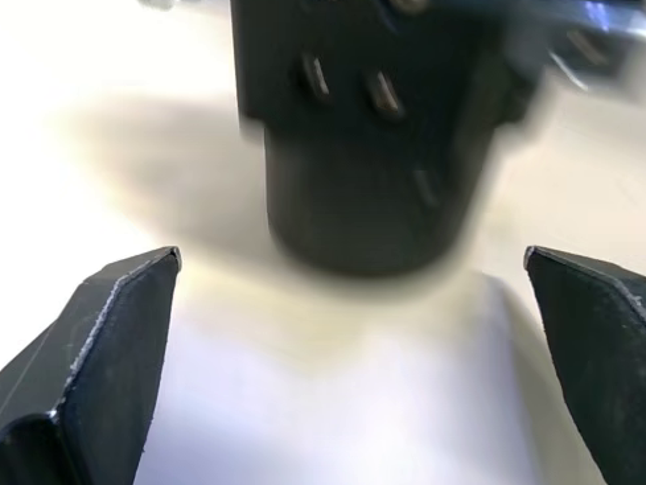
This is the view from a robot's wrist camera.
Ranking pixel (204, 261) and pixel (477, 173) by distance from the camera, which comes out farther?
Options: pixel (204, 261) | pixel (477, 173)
pixel (204, 261)
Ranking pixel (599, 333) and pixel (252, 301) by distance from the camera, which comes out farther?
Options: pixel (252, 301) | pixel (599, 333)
pixel (252, 301)
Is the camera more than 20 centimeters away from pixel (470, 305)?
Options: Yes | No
No
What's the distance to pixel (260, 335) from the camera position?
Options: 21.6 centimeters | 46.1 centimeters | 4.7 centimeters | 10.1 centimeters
10.1 centimeters
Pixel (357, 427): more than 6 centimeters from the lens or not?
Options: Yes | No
Yes
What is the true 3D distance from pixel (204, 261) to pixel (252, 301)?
1.5 centimeters
